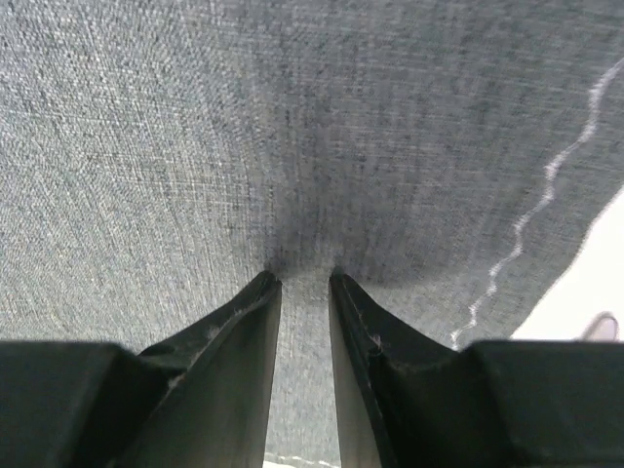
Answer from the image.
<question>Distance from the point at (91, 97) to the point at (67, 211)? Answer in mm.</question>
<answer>51</answer>
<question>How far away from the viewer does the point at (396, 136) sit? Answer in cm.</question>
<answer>10.8</answer>
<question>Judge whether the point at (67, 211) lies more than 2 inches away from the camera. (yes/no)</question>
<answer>yes</answer>
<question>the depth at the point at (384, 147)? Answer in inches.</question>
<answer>4.4</answer>
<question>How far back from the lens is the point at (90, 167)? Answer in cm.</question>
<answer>12.2</answer>
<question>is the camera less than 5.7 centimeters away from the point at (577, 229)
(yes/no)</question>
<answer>no</answer>
